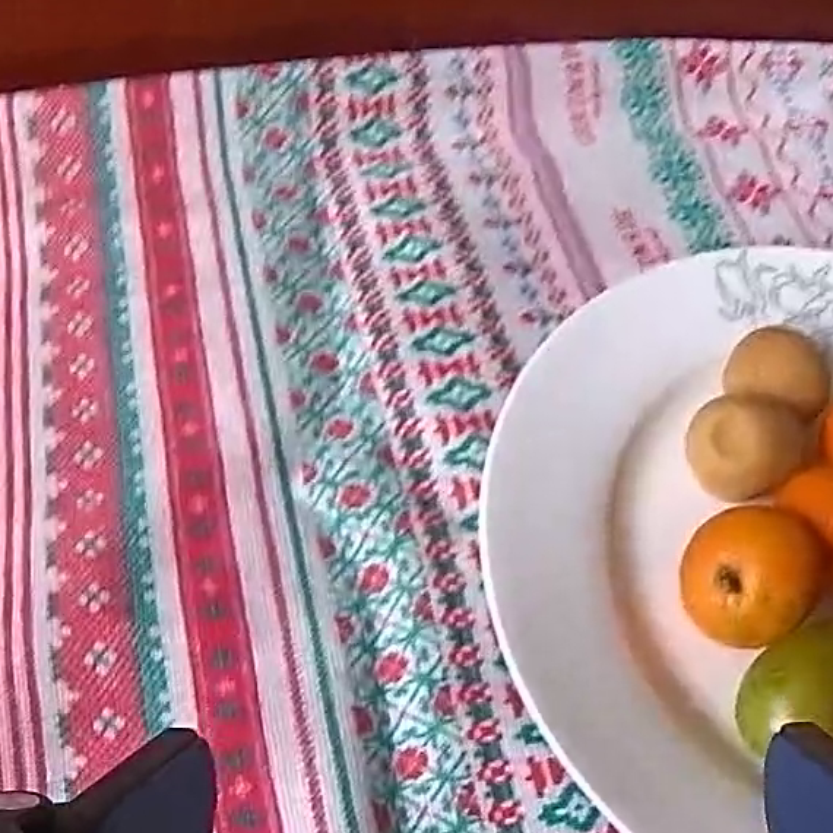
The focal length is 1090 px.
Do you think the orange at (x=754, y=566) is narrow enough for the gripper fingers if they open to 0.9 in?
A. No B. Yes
A.
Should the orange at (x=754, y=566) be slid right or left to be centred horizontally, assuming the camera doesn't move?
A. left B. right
A.
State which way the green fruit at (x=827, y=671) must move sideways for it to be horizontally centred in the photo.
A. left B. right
A.
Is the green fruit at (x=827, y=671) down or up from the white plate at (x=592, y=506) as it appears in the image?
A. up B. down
B.
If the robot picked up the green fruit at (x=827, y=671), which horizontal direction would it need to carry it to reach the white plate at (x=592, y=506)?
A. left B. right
A.
